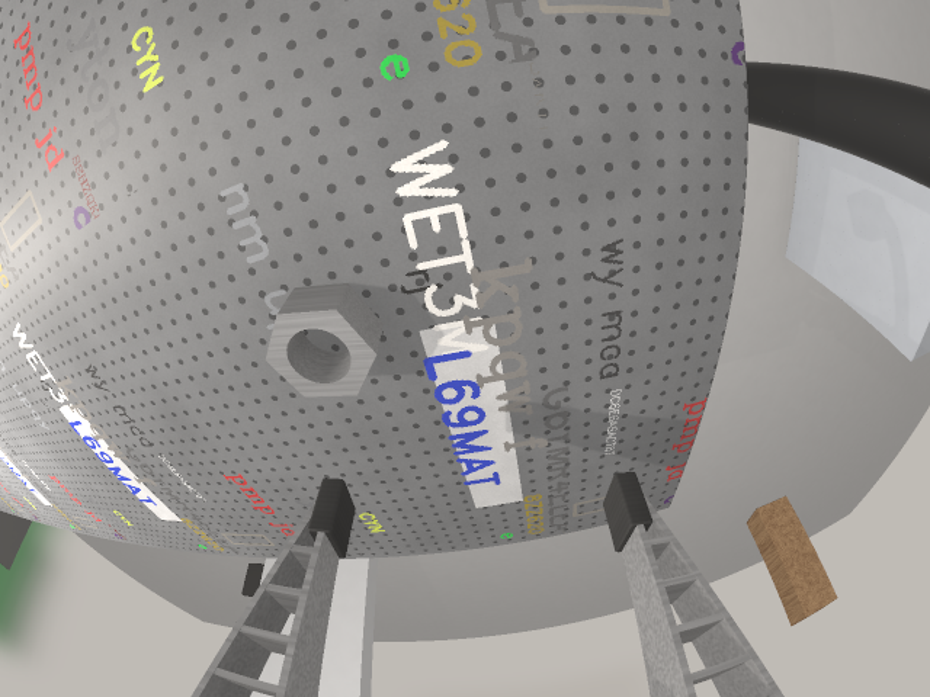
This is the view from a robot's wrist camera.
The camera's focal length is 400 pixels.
Prompt: Current distance from fingertips to the nut at 317,362?
(a) 14.9 cm
(b) 21.8 cm
(c) 10.1 cm
(d) 6.9 cm
Response: (d) 6.9 cm

Prompt: Current distance from fingertips to the point at 612,31?
(a) 13.5 cm
(b) 20.3 cm
Response: (a) 13.5 cm

Prompt: Current distance from fingertips to the point at 96,292?
(a) 76.2 cm
(b) 35.7 cm
(c) 16.7 cm
(d) 7.8 cm
Response: (c) 16.7 cm

Prompt: Current distance from fingertips to the point at 137,167?
(a) 15.0 cm
(b) 25.2 cm
Response: (a) 15.0 cm

